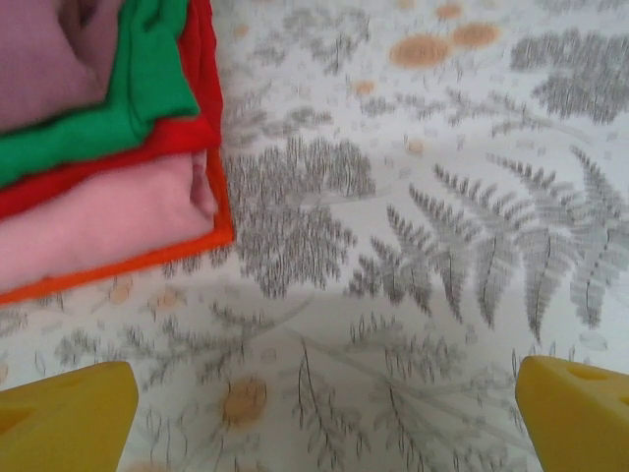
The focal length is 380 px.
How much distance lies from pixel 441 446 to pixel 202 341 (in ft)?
0.363

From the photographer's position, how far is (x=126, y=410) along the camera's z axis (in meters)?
0.091

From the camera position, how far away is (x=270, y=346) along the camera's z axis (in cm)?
17.2

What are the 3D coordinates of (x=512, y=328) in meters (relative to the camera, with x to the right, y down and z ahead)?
(0.081, 0.038, 0.158)

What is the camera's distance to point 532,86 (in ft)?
0.767

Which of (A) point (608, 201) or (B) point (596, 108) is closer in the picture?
(A) point (608, 201)

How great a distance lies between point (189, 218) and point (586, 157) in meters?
0.205

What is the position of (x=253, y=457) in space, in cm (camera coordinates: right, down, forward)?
(-2.5, 8.7, 14.9)

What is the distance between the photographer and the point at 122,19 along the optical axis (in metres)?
0.161

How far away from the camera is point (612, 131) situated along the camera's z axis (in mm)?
205

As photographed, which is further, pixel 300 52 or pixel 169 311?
pixel 300 52

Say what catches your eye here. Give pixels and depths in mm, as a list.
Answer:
- stacked t-shirts (108,187): 173 mm

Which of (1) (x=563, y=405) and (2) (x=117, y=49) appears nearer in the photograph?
(1) (x=563, y=405)

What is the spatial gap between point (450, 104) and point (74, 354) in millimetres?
251

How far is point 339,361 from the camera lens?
0.164 m

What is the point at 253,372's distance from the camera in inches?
6.58

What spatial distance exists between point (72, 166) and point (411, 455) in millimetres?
180

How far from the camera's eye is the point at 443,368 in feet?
0.508
